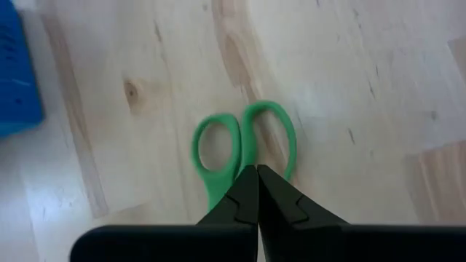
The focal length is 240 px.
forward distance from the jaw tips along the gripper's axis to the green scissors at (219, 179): 0.019 m
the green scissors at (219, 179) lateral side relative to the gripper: left
